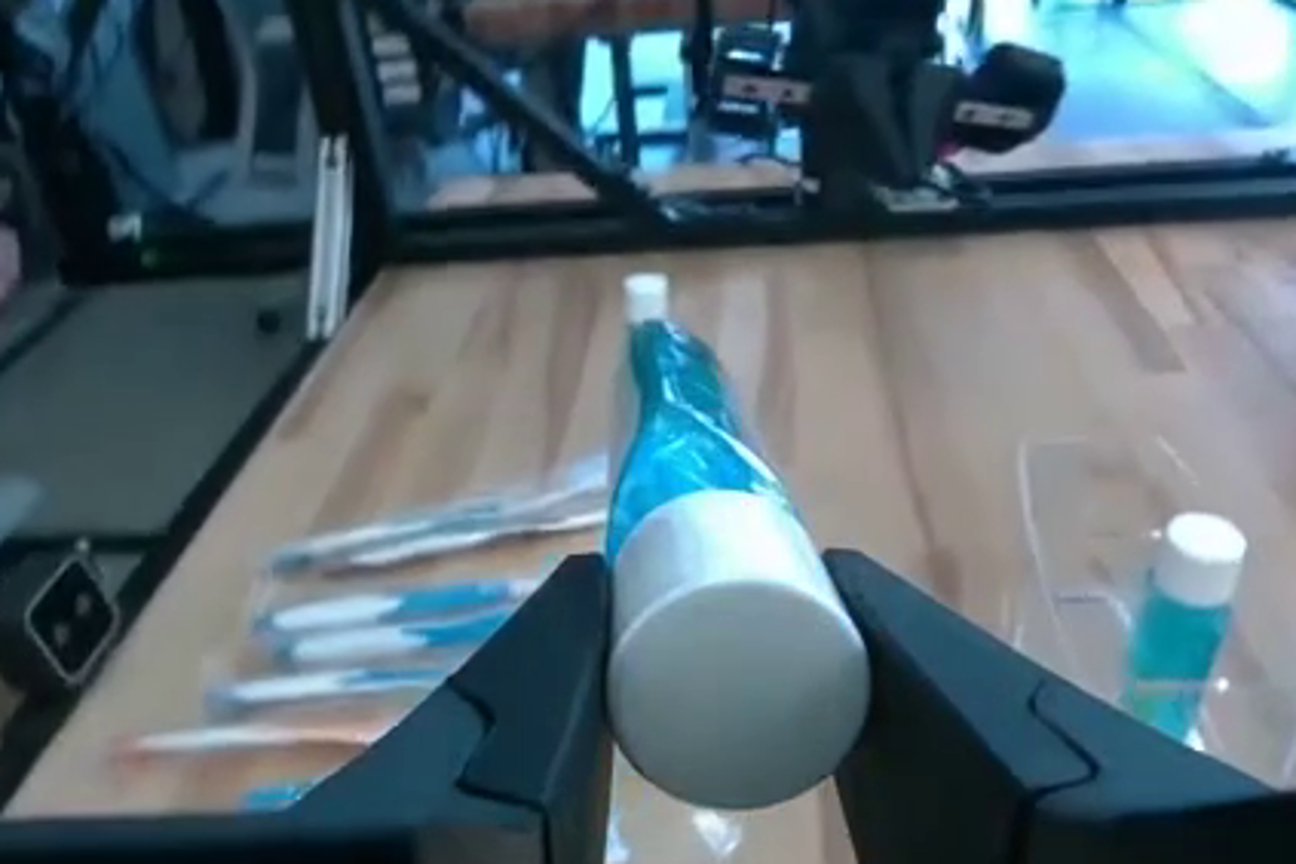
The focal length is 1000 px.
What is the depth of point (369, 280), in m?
0.762
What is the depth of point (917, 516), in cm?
47.4
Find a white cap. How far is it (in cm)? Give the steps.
Position in the image: (1199, 556)
Opposite edges: (1188, 605), (1210, 516)
Apparent span = √((1210 - 1188)² + (605 - 516)²) = 92 px
True span ≈ 2.9 cm
Distance from the camera = focal length × true span / apparent span = 1000 × 2.9 / 92 = 31.5 cm
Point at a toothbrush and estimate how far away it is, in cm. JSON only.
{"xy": [353, 644], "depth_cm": 43.4}
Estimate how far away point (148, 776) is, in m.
0.394
